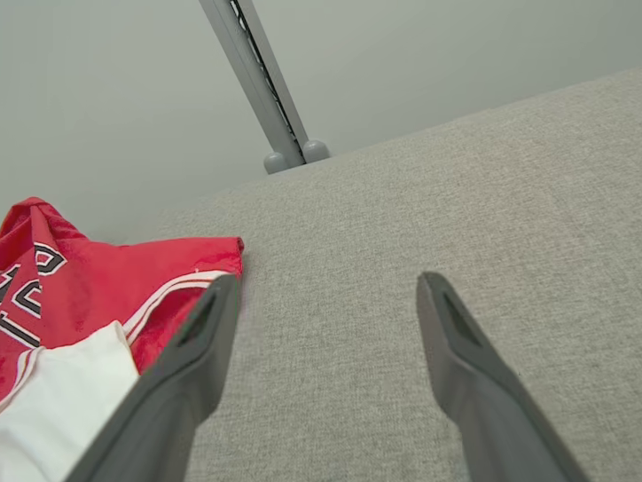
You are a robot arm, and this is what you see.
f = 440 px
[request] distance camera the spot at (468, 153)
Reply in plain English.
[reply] Looks like 11.9 inches.
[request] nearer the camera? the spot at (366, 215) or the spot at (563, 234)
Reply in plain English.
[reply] The spot at (563, 234) is the nearer one.
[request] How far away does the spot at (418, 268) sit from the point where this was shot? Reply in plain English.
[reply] It's about 8.9 inches away.
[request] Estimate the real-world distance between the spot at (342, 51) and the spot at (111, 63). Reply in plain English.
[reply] It's about 13.3 inches.
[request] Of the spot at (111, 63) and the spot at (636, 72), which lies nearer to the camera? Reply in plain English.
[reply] It looks like the spot at (636, 72) is nearer.
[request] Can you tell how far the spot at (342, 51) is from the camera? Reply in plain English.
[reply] The depth is 23.4 inches.
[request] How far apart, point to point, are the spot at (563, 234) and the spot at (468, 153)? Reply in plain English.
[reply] Close to 4.3 inches.
